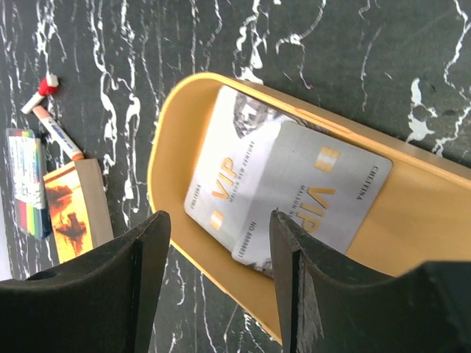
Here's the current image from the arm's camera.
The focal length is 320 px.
Query: Work out how far left or right the tan oval tray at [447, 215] is from the claw. Measure in cm. Count right as positive.
Result: 9.7
Query: The tan oval tray is how far from the camera in cm?
Result: 13.3
